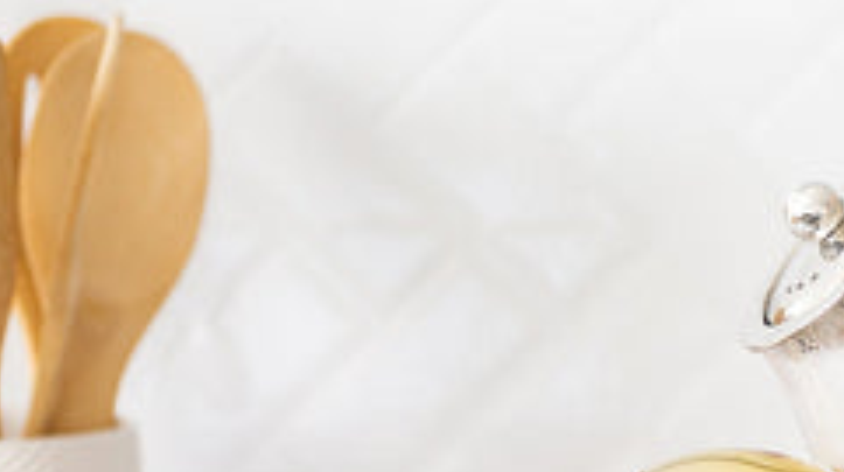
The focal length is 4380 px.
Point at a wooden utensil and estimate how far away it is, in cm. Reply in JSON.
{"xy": [113, 218], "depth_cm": 148.7}
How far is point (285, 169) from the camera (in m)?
1.619
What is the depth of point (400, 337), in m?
1.621
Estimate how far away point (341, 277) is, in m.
1.621
